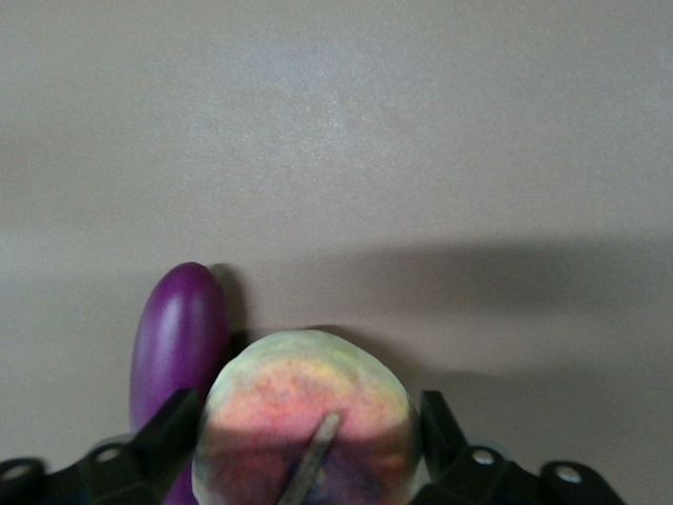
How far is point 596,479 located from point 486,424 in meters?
0.082

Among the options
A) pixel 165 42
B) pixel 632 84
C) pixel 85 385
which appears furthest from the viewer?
pixel 85 385

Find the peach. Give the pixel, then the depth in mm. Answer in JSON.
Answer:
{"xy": [307, 420], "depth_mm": 127}

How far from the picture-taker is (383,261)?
0.576 ft

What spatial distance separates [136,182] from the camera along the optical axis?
0.191m

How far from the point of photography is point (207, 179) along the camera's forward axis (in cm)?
18.5

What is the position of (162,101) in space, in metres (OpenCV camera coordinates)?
(-0.081, -0.070, 0.184)

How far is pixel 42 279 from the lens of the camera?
0.206 metres

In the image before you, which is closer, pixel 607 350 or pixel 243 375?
pixel 243 375

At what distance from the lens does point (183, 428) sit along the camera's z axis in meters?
0.136

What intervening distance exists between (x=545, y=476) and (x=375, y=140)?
0.129m

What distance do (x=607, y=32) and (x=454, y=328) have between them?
0.127 m

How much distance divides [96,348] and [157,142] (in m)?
0.108

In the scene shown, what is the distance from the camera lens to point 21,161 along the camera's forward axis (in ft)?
0.658

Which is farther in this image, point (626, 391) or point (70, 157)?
point (70, 157)

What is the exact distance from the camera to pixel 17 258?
20.7 cm

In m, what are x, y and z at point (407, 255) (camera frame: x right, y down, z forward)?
(0.029, 0.000, 0.173)

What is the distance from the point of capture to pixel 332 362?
137mm
